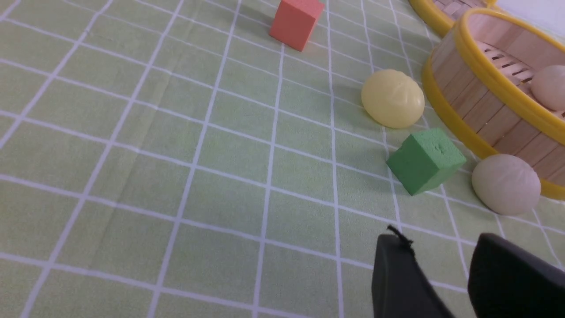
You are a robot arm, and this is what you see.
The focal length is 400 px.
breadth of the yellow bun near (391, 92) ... 0.054 meters
